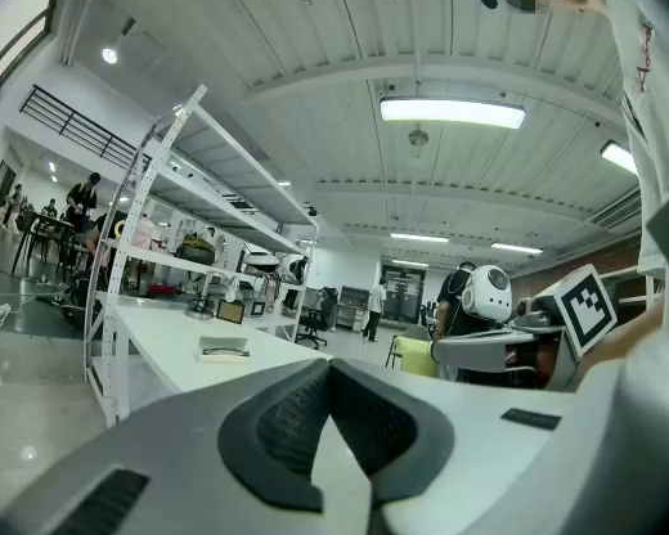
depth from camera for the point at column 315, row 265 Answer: 503cm
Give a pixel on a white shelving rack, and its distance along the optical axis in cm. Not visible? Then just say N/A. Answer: column 193, row 211, 133cm
